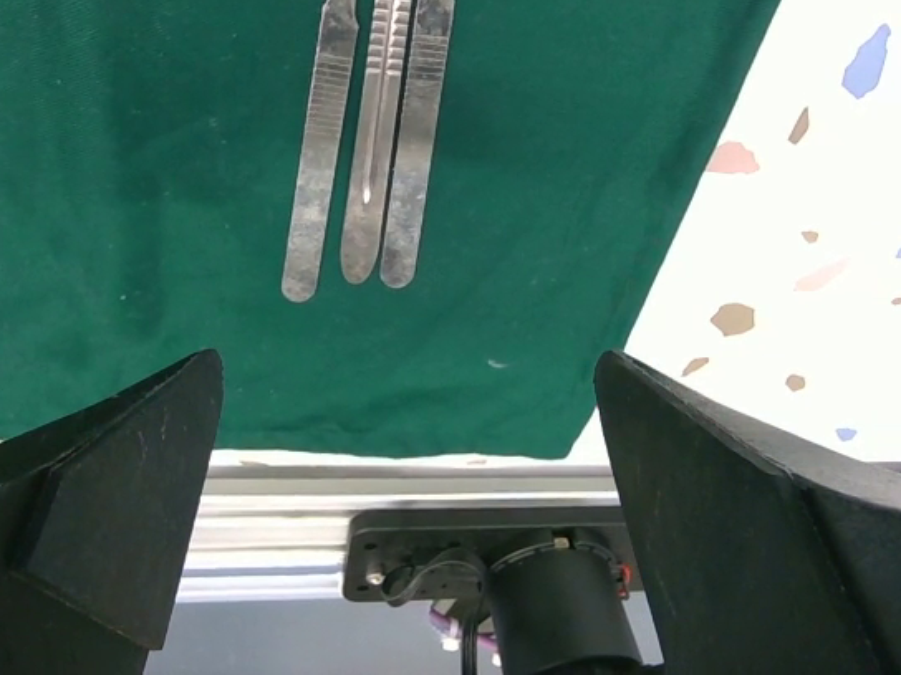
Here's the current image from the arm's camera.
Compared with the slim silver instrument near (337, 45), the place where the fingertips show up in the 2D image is lower.
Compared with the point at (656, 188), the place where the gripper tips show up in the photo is lower.
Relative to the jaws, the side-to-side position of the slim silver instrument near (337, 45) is 0.7 inches left.
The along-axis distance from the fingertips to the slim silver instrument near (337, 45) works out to 2.8 inches.
